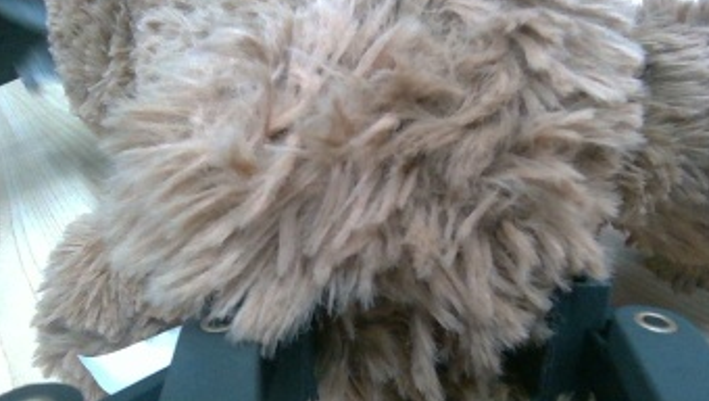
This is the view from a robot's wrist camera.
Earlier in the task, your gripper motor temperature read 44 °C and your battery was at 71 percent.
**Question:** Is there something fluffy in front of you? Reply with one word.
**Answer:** Yes

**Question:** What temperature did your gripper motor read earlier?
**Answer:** Your gripper motor read 44 °C.

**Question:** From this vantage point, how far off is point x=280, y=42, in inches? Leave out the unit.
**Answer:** 3.0

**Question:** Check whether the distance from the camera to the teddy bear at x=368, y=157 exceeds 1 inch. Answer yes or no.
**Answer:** yes

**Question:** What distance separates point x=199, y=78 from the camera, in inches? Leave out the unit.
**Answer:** 3.2

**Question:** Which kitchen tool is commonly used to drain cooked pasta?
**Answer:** A colander.

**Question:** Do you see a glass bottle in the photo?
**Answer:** No, there isn't one.

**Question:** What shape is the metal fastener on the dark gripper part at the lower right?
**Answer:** It is round, like a small ring.

